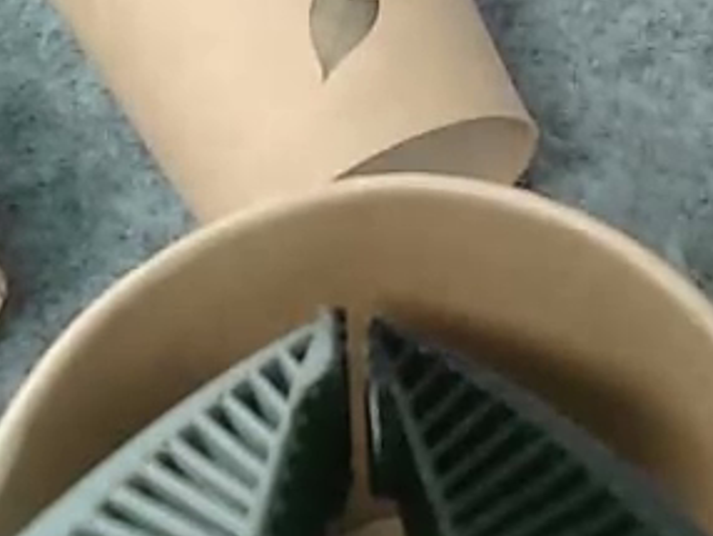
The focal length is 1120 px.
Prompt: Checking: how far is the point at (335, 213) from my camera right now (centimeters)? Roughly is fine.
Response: 12

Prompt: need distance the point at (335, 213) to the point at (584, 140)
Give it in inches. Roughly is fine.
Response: 4

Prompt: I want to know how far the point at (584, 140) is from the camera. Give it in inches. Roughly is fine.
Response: 8

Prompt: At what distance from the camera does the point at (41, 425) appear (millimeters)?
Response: 113

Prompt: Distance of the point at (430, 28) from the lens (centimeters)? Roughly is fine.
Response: 16

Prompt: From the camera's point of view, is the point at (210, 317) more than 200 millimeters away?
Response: No

